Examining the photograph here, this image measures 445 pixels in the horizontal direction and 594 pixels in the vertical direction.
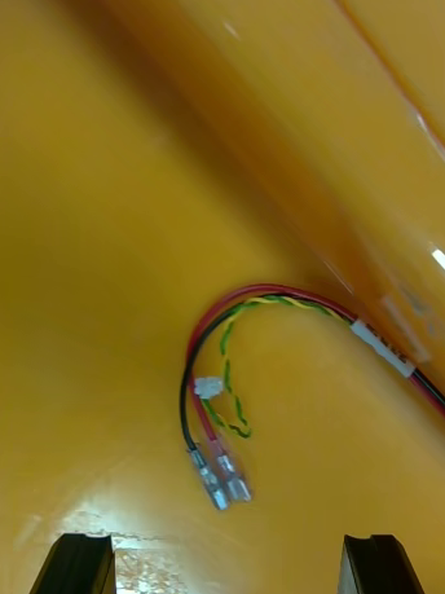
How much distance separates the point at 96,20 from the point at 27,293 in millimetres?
71

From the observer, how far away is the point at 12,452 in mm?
152

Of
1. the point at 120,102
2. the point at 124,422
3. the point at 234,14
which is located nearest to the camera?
the point at 234,14

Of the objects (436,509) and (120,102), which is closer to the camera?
(120,102)

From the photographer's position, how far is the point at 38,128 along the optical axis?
0.420ft

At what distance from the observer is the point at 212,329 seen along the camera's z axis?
14.3 cm

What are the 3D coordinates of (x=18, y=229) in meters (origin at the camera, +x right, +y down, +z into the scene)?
(-0.053, -0.018, 0.134)

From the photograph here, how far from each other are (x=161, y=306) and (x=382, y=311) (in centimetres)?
6.1

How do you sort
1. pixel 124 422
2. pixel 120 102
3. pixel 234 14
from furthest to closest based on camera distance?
pixel 124 422 > pixel 120 102 > pixel 234 14

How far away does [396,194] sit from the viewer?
0.233 ft

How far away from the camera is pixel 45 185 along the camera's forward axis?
132 mm

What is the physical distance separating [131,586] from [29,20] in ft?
0.553

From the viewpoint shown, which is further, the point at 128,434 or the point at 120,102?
the point at 128,434

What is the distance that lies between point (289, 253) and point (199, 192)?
0.029 metres

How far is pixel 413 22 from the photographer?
6.5 cm

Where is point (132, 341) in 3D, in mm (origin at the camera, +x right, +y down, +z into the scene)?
(-25, 12, 144)

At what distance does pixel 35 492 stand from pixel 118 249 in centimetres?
8.1

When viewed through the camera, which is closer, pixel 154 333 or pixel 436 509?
pixel 154 333

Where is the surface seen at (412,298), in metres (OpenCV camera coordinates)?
(0.030, 0.000, 0.079)

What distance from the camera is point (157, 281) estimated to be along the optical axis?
140mm

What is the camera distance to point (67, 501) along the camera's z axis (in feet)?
0.516

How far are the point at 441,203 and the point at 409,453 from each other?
10.9 cm

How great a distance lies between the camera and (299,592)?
170 millimetres
